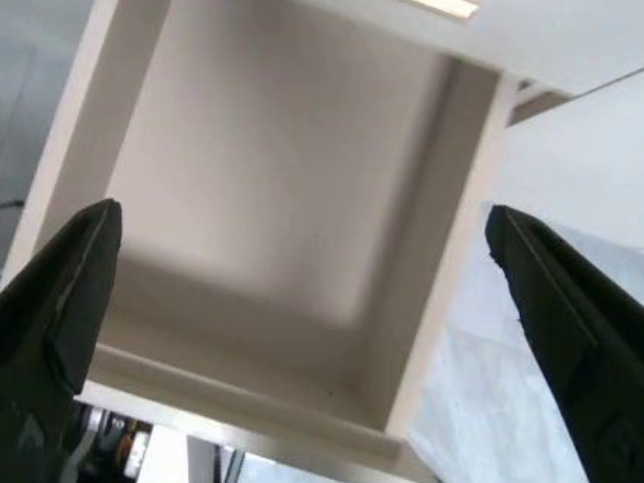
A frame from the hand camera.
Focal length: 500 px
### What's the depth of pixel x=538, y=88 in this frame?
40.5 centimeters

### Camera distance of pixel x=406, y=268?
48.0 centimeters

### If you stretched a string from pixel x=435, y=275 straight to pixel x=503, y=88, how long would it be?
15.1 centimeters

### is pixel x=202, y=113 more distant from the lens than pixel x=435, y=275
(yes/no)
yes

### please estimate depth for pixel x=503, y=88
38.8 centimeters

